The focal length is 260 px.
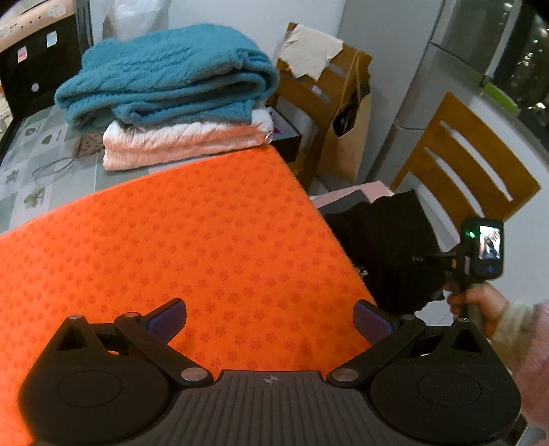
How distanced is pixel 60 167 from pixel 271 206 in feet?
1.36

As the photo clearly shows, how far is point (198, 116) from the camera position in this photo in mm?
332

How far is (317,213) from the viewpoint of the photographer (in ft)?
1.18

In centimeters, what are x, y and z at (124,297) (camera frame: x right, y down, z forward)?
(-17.0, 6.7, 25.8)

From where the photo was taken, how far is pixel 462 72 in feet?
2.22

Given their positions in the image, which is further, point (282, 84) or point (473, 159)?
point (282, 84)

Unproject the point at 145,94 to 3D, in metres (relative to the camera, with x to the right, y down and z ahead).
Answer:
(-0.169, -0.197, 0.278)

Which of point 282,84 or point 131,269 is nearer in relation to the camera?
point 131,269

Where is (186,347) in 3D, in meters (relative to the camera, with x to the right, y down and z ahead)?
(-0.088, 0.112, 0.242)

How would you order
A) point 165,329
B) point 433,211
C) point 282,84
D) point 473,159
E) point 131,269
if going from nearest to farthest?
1. point 165,329
2. point 131,269
3. point 473,159
4. point 282,84
5. point 433,211

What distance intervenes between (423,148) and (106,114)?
889 millimetres

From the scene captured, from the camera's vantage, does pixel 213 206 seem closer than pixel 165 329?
No

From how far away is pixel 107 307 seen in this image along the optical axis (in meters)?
0.25

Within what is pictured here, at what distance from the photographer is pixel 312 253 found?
32.4cm

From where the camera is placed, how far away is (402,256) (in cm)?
54.7

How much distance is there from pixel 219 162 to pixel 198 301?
22.6 centimetres

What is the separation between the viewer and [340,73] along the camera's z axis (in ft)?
2.31

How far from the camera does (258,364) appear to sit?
0.24m

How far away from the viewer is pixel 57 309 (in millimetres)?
230

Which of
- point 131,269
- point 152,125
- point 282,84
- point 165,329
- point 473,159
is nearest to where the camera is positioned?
point 165,329

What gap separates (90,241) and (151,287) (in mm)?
121

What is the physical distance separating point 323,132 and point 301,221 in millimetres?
611

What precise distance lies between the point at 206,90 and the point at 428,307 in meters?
1.38
